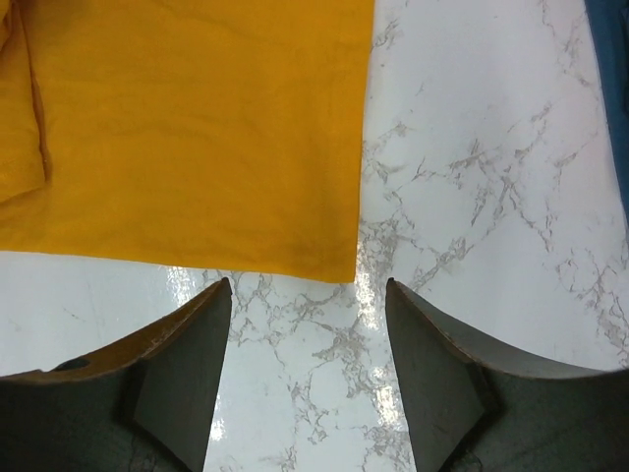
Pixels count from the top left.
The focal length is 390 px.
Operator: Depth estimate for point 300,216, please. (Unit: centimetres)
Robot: Relative to the camera, point 300,216 sits at a depth of 23.6 cm.
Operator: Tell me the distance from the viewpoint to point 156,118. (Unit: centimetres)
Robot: Looking through the camera, point 156,118 is about 23.2 cm away.
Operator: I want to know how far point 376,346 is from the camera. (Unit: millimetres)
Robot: Relative to the camera, point 376,346 sits at a depth of 243 mm.
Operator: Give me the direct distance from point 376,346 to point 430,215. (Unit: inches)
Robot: Measured point to point, point 376,346 and point 430,215 are 3.5 in apart.
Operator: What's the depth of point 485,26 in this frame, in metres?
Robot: Along the camera's viewing axis, point 485,26 is 0.239 m out.
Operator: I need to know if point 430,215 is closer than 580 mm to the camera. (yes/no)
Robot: yes
